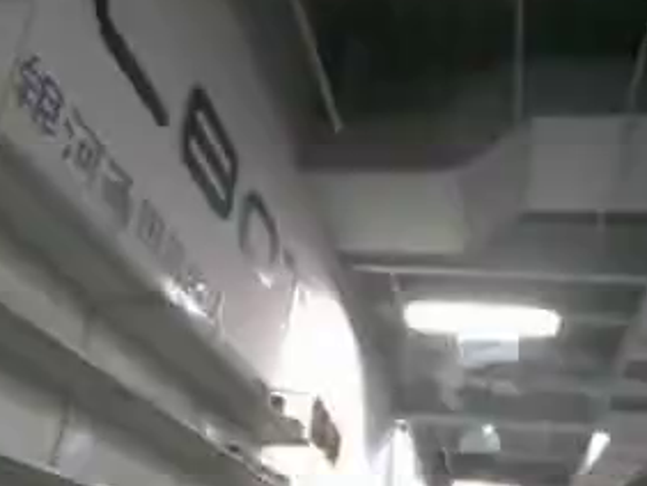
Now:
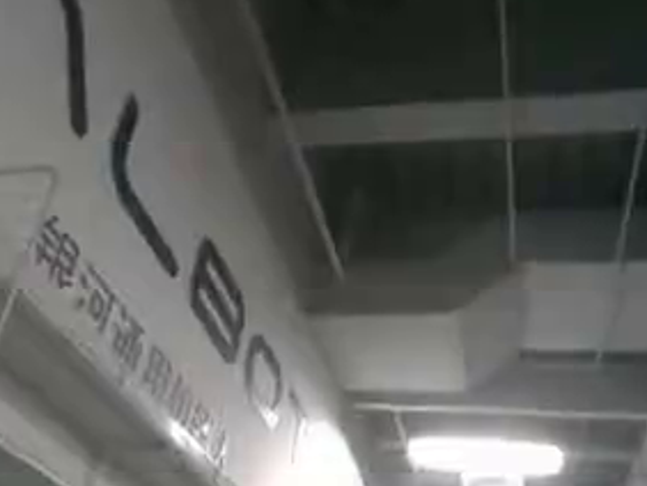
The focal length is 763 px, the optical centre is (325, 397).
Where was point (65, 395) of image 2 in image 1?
[56, 248]
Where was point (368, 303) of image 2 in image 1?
[366, 159]
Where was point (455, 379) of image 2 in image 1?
[453, 241]
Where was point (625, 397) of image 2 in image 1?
[626, 260]
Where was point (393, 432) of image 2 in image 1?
[389, 294]
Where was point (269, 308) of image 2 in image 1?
[263, 163]
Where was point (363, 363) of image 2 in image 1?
[360, 223]
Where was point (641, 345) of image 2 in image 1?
[646, 205]
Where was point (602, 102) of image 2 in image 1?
out of view
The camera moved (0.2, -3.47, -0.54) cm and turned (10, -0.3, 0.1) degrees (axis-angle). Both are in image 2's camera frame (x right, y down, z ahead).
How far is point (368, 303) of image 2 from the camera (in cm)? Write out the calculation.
Match in image 1: (366, 159)
Lens distortion: small
With the camera's turn undone = (366, 159) rotated by (-10, 0.3, -0.1) degrees = (368, 299)
Shift in y = 299 - 303 = -4 px, too small to triangulate
Depth by eye ~ 491.7 cm
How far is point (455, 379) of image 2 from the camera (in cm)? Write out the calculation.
Match in image 1: (453, 241)
Lens distortion: small
With the camera's turn undone = (453, 241) rotated by (-10, 0.3, -0.1) degrees = (454, 376)
Shift in y = 376 - 379 = -3 px, too small to triangulate
Depth by eye ~ 548.9 cm
